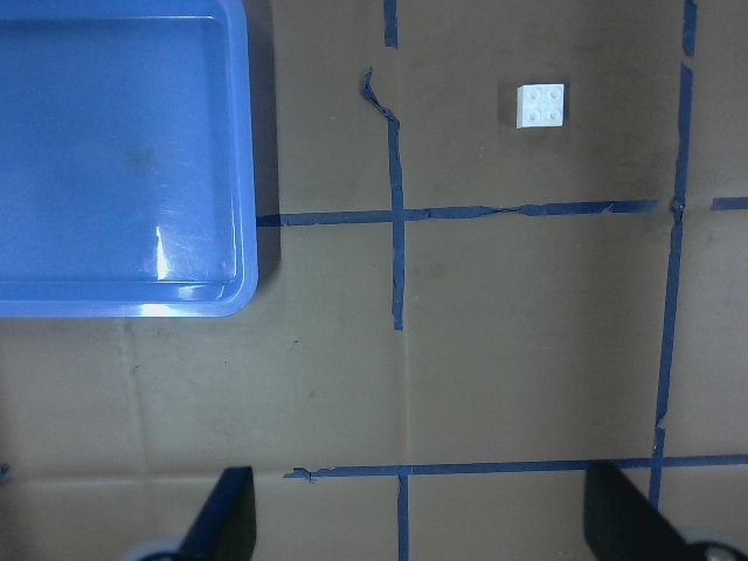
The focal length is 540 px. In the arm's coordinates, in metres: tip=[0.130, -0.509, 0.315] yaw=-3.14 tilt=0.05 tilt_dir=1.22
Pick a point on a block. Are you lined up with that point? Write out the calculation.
Block: pixel (539, 99)
Where the gripper would land: (397, 294)
Gap right in the image ≈ 0.110 m
Gap up in the image ≈ 0.159 m
Image right, in the arm's axes = (cos(yaw), sin(yaw)) = (cos(-3.14), sin(-3.14)) = (-1.000, -0.002)
Image up, in the arm's axes = (-sin(yaw), cos(yaw)) = (0.002, -1.000)
Move = gap right × image right + gap up × image up = 0.110 × (-1.000, -0.002) + 0.159 × (0.002, -1.000) = (-0.110, -0.159) m
Goal = tip + move = (0.130, -0.509) + (-0.110, -0.159) = (0.020, -0.668) m
Distance to move = √((-0.110)² + (-0.159)²) = 0.193 m
Lined up (within 0.02 m)? 0.193 ≥ 0.02, so no
